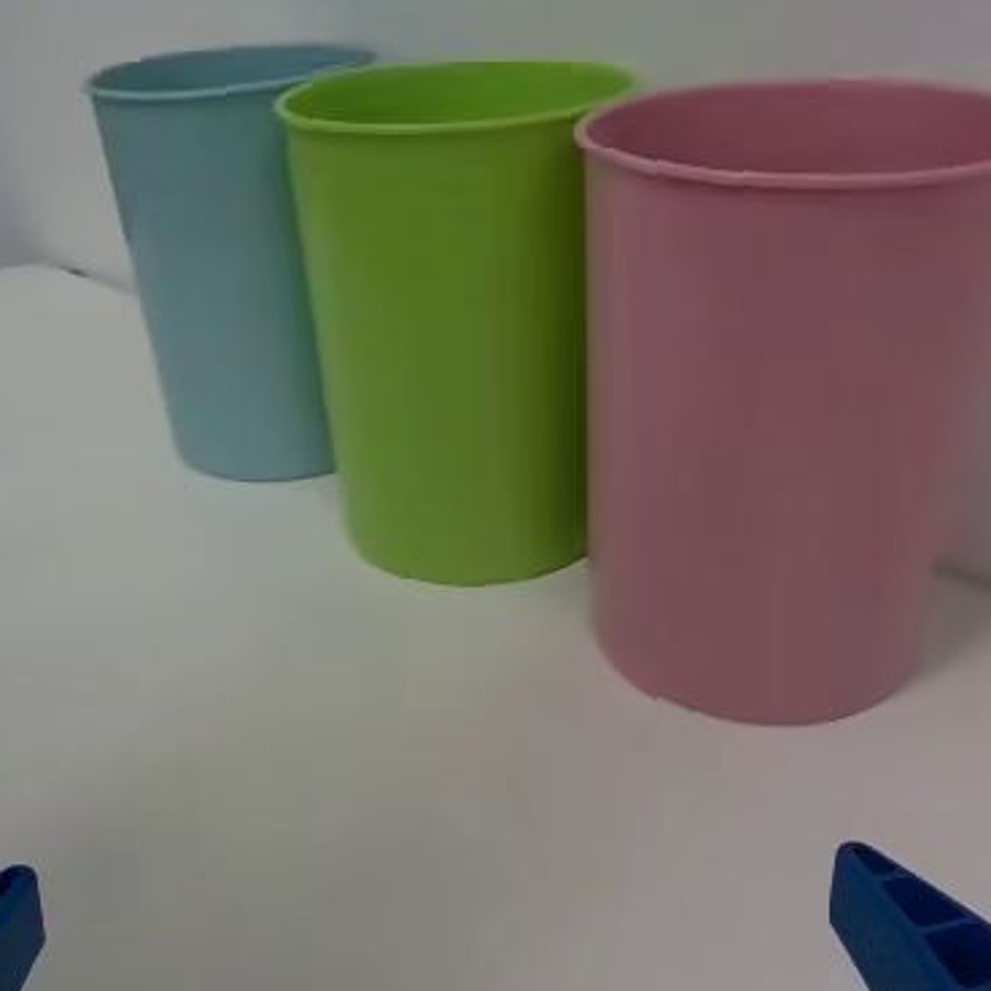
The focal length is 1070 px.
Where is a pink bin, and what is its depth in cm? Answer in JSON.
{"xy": [806, 416], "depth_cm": 35.8}
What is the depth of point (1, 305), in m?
0.955
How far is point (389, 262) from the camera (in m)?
0.447
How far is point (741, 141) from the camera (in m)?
0.443
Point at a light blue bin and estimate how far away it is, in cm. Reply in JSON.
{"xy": [227, 273], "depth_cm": 55.9}
